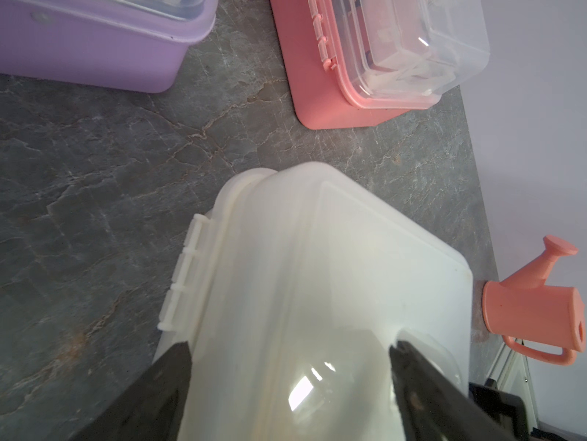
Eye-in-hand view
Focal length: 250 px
- range to the lid at pixel 310,248: 3.4 inches
- the spot at 149,266 distance to camera: 6.4 inches
- measured depth of the pink watering can at pixel 531,305: 17.2 inches
- nearest pick (the pink toolbox at pixel 330,88, the purple toolbox at pixel 63,42): The purple toolbox
